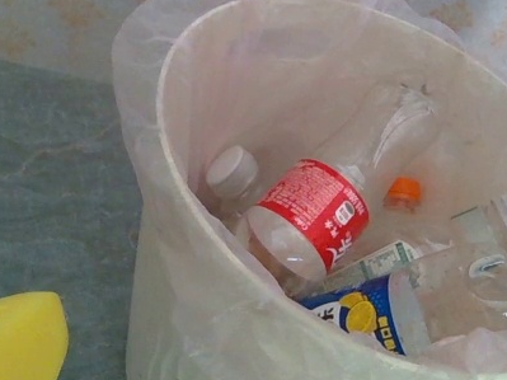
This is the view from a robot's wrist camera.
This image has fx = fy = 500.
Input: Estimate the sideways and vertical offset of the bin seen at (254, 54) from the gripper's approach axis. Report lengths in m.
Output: The in-plane displacement from the gripper axis to the bin seen at (254, 54) amounts to 0.04 m left and 0.04 m down.
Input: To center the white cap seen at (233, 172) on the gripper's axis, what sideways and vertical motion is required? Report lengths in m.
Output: To line the gripper up with the white cap seen at (233, 172) in its own frame, it should move 0.06 m left and 0.13 m down.
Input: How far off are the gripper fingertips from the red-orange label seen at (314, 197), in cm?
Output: About 20 cm from the red-orange label seen at (314, 197).
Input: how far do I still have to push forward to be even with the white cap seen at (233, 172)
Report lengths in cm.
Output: About 25 cm, forward only.
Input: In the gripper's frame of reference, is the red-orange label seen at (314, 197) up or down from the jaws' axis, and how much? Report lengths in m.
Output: The up/down move of the end effector in its own frame that lines it up with the red-orange label seen at (314, 197) is 0.10 m down.
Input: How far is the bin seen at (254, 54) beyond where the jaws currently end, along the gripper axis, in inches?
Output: 10 in forward.
